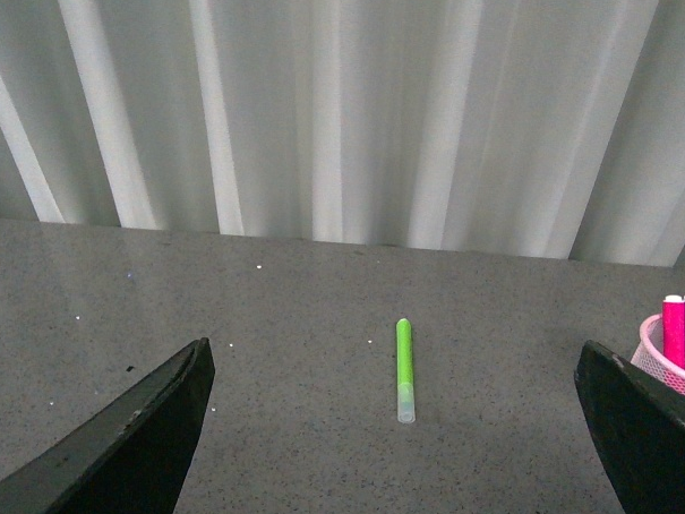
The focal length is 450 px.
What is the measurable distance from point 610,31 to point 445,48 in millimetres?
181

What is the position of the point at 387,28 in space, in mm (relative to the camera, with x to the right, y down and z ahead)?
(54, -272, 540)

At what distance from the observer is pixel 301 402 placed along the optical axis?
42.0 centimetres

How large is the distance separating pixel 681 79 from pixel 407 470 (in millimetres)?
555

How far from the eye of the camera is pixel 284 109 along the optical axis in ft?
2.009

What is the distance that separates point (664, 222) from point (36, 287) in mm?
844

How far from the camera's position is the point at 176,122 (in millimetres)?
635

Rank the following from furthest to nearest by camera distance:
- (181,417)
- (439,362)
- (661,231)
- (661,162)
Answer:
1. (661,231)
2. (661,162)
3. (439,362)
4. (181,417)

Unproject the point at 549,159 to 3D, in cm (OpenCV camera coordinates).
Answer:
(27.7, -13.1, 59.9)

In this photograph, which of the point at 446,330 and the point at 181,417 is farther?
the point at 446,330

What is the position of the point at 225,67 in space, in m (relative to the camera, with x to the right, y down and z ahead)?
(-0.139, -0.227, 0.544)

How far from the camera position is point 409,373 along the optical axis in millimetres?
447

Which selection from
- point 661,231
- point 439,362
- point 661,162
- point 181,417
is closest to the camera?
point 181,417

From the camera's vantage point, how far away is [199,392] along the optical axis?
0.093m

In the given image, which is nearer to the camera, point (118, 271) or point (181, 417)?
point (181, 417)

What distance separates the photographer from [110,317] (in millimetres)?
521

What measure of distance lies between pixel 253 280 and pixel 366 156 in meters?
0.224

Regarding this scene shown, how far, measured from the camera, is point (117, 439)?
6.7 cm

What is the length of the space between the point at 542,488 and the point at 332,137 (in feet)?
1.472

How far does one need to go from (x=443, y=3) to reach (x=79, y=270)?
22.22 inches

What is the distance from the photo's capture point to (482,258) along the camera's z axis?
0.661 m

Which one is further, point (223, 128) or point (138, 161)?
point (138, 161)

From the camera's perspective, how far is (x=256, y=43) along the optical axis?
1.823ft
